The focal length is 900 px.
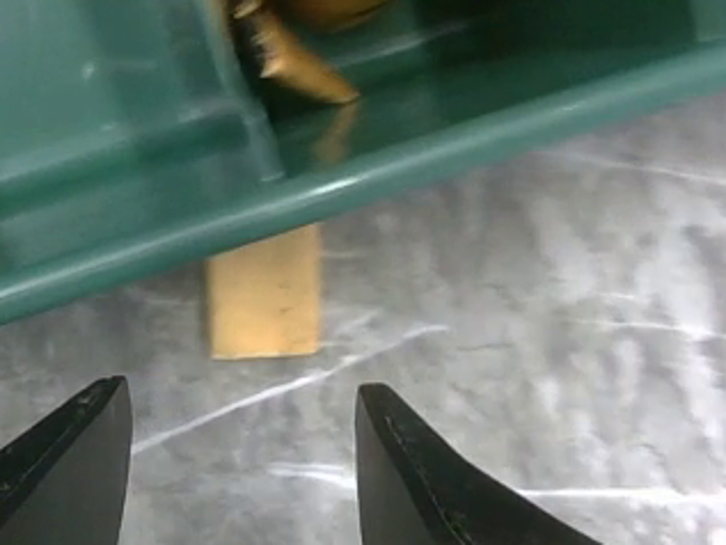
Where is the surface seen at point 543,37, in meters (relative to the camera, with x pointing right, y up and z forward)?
(0.031, 0.041, 0.163)

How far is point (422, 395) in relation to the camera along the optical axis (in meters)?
0.204

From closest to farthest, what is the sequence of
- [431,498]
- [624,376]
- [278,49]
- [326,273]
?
[431,498]
[278,49]
[326,273]
[624,376]

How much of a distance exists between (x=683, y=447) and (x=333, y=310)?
9.4 cm

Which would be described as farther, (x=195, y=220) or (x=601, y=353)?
(x=601, y=353)

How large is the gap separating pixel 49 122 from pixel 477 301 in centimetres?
9.9

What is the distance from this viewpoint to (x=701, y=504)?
8.95 inches

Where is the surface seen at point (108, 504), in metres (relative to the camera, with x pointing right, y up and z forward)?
(-0.038, -0.035, 0.131)

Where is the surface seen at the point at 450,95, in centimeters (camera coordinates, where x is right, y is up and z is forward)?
(1.3, 2.8, 14.3)

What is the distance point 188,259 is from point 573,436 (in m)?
0.137

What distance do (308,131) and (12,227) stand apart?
50 mm

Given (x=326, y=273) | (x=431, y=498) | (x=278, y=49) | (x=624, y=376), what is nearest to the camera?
(x=431, y=498)

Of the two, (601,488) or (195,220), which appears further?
(601,488)

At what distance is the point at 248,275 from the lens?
177 mm

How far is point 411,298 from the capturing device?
20.0 centimetres

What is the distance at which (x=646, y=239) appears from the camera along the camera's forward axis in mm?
212

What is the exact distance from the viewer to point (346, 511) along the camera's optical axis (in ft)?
0.668

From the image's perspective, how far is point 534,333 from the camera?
0.208 metres

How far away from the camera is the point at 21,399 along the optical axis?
0.181 metres

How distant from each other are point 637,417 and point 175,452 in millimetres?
109

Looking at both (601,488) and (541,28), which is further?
(601,488)

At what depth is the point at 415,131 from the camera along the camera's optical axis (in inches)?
4.64

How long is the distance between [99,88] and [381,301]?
7.4 centimetres
